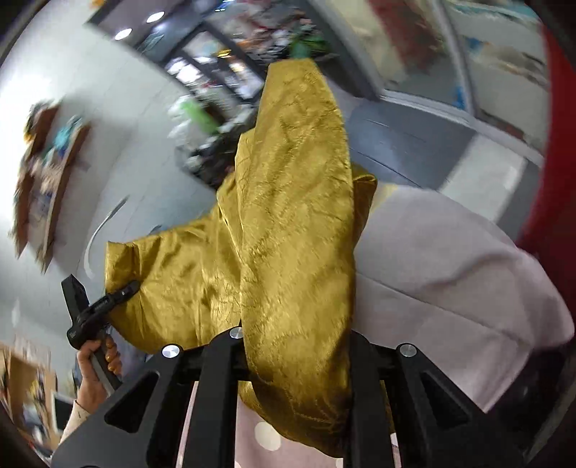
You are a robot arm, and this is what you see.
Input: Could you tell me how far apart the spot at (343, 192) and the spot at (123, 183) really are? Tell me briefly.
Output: Around 1.456 meters, point to point.
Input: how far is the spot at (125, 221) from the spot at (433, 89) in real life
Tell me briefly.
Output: Just about 2.329 meters.
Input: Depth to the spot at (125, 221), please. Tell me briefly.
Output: 1.203 meters.
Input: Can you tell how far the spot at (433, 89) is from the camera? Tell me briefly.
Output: About 1.044 meters from the camera.
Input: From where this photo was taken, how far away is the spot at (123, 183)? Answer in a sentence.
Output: The spot at (123, 183) sits about 1.061 meters away.
